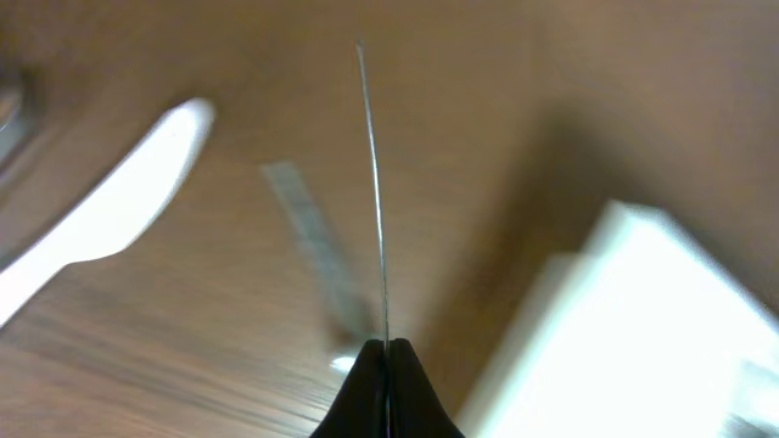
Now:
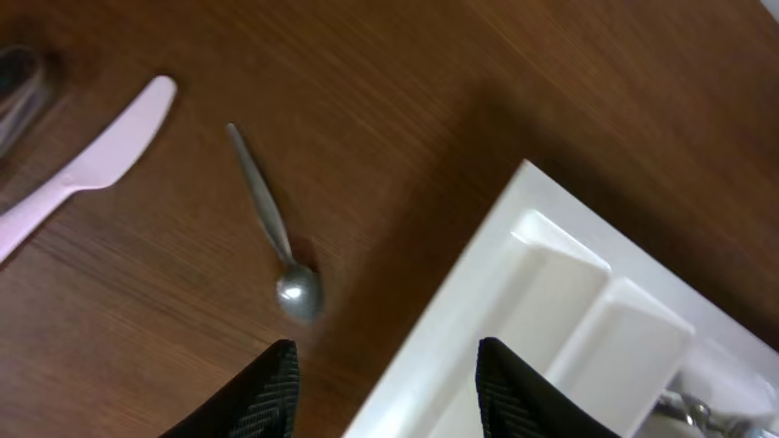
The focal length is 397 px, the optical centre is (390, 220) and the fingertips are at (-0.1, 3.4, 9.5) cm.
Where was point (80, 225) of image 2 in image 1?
[80, 305]
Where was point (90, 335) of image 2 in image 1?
out of view
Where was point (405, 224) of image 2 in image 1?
[474, 270]
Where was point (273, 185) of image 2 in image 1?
[328, 236]
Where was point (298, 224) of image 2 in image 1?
[358, 281]
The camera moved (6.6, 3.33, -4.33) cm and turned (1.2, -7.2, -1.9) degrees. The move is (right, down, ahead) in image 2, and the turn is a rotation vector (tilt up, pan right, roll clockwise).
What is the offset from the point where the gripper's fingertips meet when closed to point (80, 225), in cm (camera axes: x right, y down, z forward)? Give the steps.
Same point in image 1: (80, 305)
Lens distortion: small
With the camera's turn undone = (80, 305) rotated by (-1.2, 7.2, 1.9) degrees = (150, 298)
Parallax in y = 298 - 225 = 73 px
Pixels from centre = 298 - 220 = 78 px
Depth = (focal length * move down - pixels from centre * move ahead) / parallax = (397 * 3.33 - 78 * (-4.33)) / 73 = (1322.01 - (-337.74)) / 73 = 1659.75 / 73 = 22.7 cm
Right of the camera: about -18.0 cm
Down from the camera: about 0.3 cm
Offset = (right, down, depth) - fingertips = (-18.0, 0.3, 22.7) - (-0.1, 3.4, 9.5) = (-17.9, -3.1, 13.2) cm
Would closing now pinch that exact spot? no
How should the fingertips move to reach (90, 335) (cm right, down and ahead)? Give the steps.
Same point in image 1: out of view, so can't triangulate
Depth: about 23.5 cm
Right of the camera: about -18.0 cm
Down from the camera: about 6.9 cm
Offset = (right, down, depth) - fingertips = (-18.0, 6.9, 23.5) - (-0.1, 3.4, 9.5) = (-17.9, 3.5, 14.0) cm
Would closing now pinch that exact spot? no
